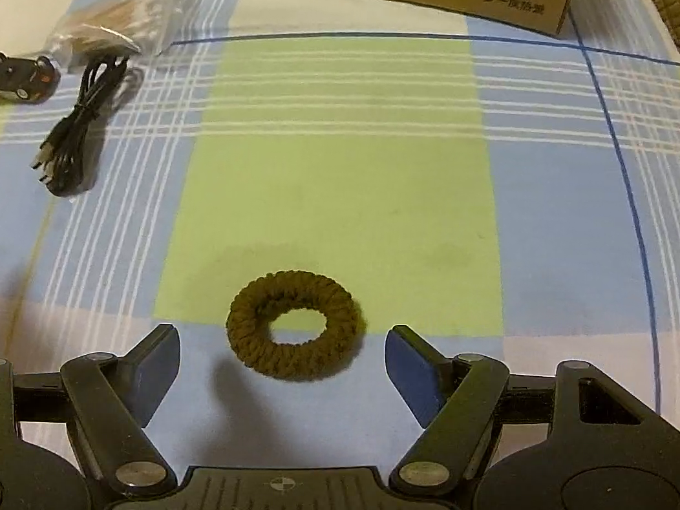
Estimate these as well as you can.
(1) If a wiper moved rightward across the whole photo, which would it pass later, the car or the brown hair scrunchie?
Solution: the brown hair scrunchie
(2) To reach the brown hair scrunchie starting at the car, which would be the wrong way to move in the image, left or right?
Solution: left
(3) Would a stick that only spans the distance from the camera to the car be long enough to touch the brown hair scrunchie from the camera?
Solution: yes
(4) Towing the car and the brown hair scrunchie away from the lens together, is the car the trailing one?
Solution: no
